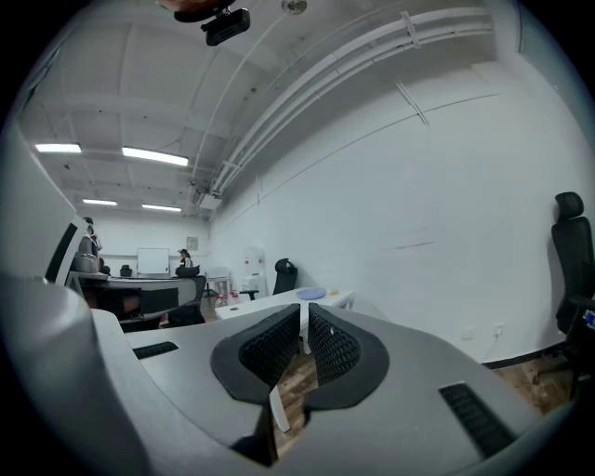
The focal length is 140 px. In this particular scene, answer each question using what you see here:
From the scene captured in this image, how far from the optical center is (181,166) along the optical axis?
263.3 centimetres

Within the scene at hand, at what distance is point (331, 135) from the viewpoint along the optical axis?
1.405 metres

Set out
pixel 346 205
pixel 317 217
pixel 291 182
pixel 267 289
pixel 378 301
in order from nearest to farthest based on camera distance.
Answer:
pixel 378 301 < pixel 346 205 < pixel 317 217 < pixel 291 182 < pixel 267 289

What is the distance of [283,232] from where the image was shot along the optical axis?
6.200 feet

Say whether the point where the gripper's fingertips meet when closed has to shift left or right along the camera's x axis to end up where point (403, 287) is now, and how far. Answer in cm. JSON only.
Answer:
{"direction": "right", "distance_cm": 75.5}

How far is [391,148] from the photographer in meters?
0.974

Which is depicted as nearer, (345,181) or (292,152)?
(345,181)

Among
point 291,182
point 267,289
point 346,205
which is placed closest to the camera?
point 346,205

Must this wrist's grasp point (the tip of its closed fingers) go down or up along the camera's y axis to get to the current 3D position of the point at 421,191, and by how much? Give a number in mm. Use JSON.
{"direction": "up", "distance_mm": 395}

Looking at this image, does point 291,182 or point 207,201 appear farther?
point 207,201

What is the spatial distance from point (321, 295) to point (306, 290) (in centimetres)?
21.2

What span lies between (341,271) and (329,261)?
0.158m

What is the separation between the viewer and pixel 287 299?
1060mm

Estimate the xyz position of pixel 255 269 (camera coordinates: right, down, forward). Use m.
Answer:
(-0.778, 0.488, 2.107)

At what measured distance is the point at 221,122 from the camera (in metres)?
1.962

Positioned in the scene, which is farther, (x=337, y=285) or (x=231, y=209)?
(x=231, y=209)

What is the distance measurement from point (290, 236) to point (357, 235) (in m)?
0.877

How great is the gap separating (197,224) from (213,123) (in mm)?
4437

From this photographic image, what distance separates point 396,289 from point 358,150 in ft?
4.228

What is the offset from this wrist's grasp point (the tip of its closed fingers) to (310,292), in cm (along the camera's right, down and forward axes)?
(5.1, 40.8, 104.2)

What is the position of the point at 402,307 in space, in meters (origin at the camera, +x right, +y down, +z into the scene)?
(0.748, 0.534, 0.895)

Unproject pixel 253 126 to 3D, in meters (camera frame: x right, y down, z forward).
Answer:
(-0.659, -1.421, 1.463)

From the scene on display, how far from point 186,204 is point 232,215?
6.720 ft

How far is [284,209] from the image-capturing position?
1.903m

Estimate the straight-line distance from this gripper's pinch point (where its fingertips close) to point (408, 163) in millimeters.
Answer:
1313

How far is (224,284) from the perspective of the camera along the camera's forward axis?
3.478 meters

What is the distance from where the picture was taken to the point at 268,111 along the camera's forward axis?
4.175ft
